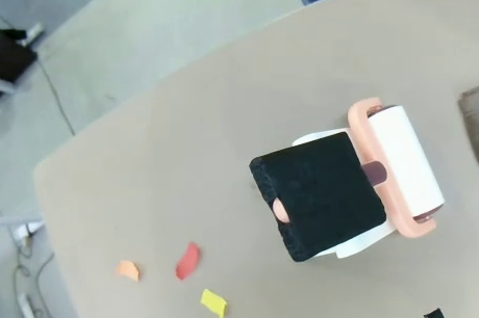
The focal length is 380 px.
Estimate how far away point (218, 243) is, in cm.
42.4
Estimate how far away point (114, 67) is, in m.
1.445
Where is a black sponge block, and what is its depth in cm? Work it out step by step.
Position in the image: (318, 179)
Endpoints: (296, 146), (341, 241)
Span in pixels = √((341 − 296)² + (241 − 146)²) = 105 px
Physical span ≈ 7.8 cm
Distance from the camera = focal length × physical span ÷ span in pixels = 380 × 7.8 ÷ 105 = 28.2 cm
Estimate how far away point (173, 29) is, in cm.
138.4
